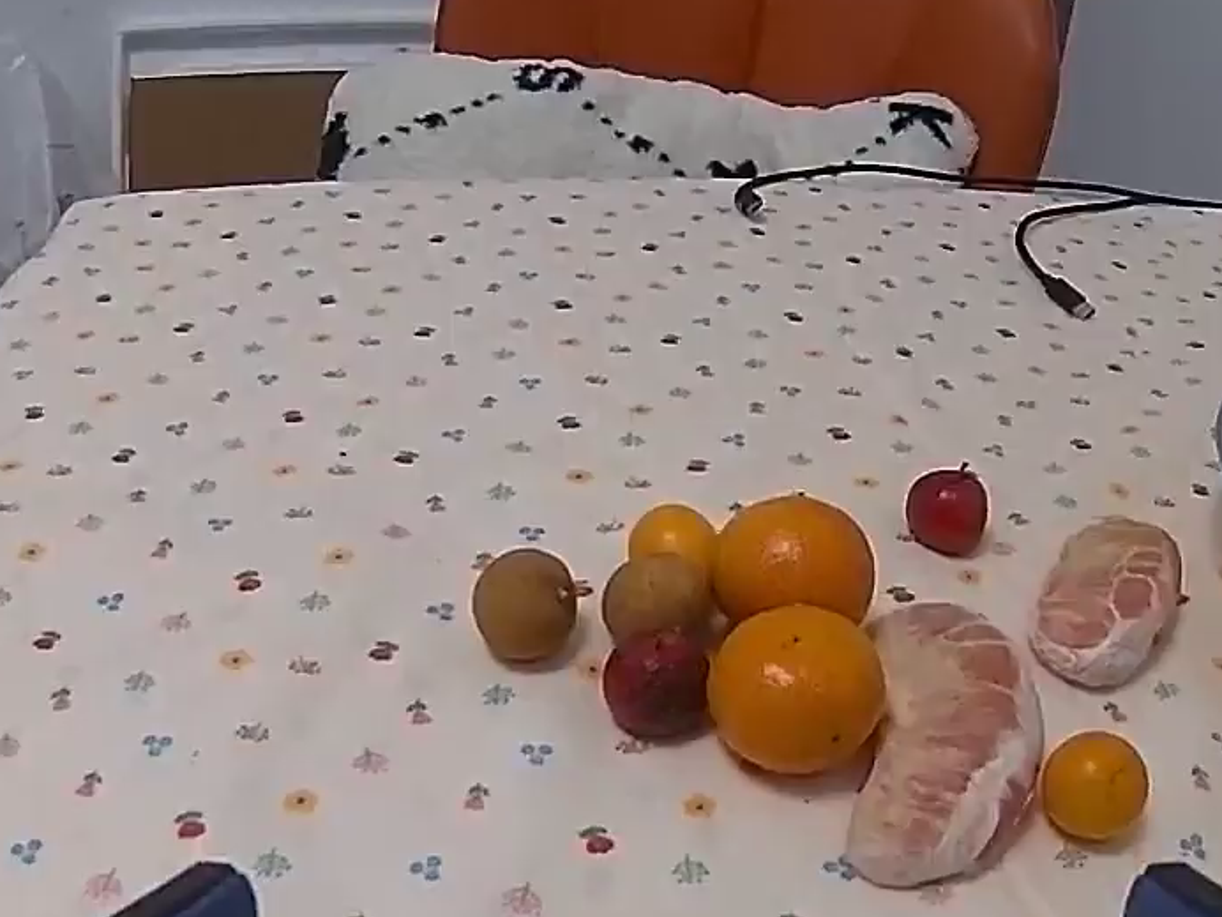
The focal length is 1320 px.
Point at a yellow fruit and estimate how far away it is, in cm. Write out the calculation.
Pixel: (793, 679)
Edge pixels: (709, 689), (883, 689)
Size in pixels = 883 - 709 = 174 px
Real size ~ 4.0 cm
Depth = focal length * real size / size in pixels = 1320 * 4.0 / 174 = 30.3 cm
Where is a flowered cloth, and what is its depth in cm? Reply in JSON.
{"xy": [145, 615], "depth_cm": 32.4}
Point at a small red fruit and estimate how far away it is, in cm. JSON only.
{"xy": [950, 504], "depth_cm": 38.3}
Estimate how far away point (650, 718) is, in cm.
30.8
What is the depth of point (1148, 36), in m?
1.676
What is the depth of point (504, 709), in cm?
31.4
